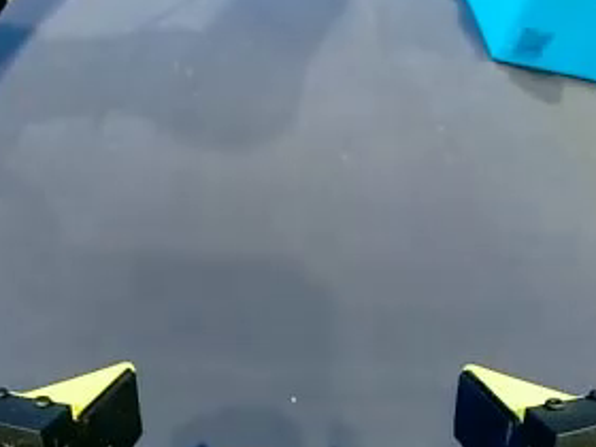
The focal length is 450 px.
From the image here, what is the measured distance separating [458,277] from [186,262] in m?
0.219

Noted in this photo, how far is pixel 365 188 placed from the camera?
0.382m

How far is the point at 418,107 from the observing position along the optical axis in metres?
0.432

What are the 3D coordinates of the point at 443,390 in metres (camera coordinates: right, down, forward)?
(0.109, 0.126, 0.310)

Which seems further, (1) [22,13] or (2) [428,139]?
(1) [22,13]

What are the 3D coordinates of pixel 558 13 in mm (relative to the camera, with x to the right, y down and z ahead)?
(294, -234, 403)

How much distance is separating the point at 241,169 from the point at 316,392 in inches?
7.62

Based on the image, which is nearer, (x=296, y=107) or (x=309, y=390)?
(x=309, y=390)

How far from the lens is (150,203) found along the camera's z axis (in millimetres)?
358

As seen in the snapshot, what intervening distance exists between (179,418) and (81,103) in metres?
0.310

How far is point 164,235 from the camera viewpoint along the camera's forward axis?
347 millimetres

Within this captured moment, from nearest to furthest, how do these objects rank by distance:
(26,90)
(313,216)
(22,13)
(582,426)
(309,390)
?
(582,426) < (309,390) < (313,216) < (26,90) < (22,13)

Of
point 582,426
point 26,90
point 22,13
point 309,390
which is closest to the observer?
point 582,426

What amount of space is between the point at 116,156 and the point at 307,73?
20.6 cm

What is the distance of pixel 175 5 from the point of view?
18.80 inches

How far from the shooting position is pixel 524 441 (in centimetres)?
7.5

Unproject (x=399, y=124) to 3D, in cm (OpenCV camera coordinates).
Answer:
(9.8, -9.5, 41.9)

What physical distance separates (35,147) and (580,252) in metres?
0.534

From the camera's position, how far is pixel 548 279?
357 mm

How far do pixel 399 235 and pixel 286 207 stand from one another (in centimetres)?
9.6

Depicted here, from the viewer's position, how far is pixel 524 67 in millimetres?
485

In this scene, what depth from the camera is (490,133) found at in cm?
42.7

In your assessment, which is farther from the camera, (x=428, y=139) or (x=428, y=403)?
(x=428, y=139)
